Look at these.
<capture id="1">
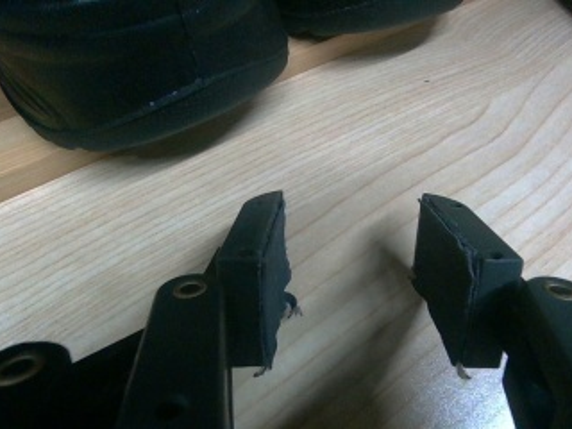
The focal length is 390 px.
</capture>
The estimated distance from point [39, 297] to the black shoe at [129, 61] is 6.6 centimeters.
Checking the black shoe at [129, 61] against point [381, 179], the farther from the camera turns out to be point [381, 179].
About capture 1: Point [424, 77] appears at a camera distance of 14.8 centimeters.
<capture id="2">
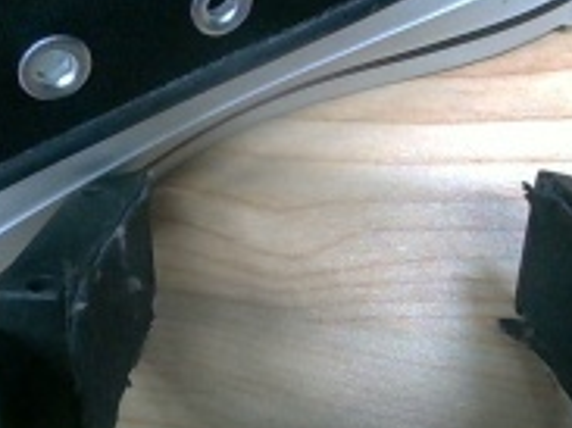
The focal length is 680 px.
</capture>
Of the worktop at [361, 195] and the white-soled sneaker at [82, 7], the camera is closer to the white-soled sneaker.
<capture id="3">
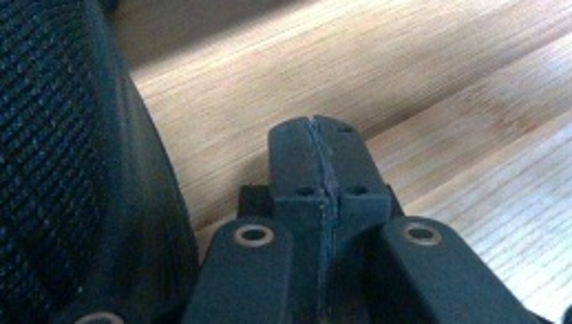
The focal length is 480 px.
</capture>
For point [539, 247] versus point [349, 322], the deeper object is point [539, 247].
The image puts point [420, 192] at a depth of 11.8 centimeters.
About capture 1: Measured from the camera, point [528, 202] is 12.0 centimeters away.
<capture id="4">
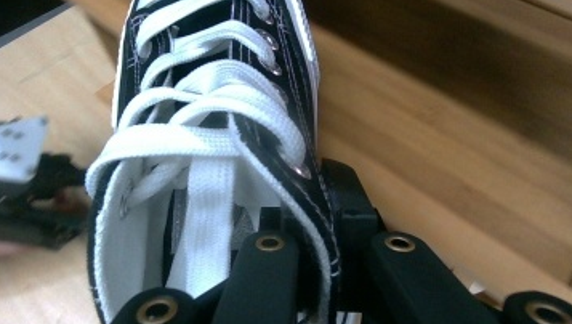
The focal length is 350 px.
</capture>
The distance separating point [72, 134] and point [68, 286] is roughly 18.2 centimeters.
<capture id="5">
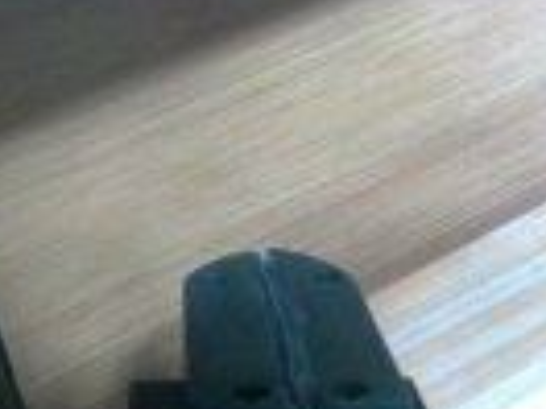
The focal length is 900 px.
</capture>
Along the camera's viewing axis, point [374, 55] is 16.5 centimeters out.
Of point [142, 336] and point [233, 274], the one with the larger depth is point [142, 336].
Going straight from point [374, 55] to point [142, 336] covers 7.0 centimeters.
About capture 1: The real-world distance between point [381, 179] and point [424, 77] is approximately 5.4 centimeters.
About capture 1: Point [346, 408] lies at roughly 9.2 centimeters from the camera.
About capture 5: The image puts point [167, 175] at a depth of 14.4 centimeters.
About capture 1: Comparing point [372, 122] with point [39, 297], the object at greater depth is point [372, 122].
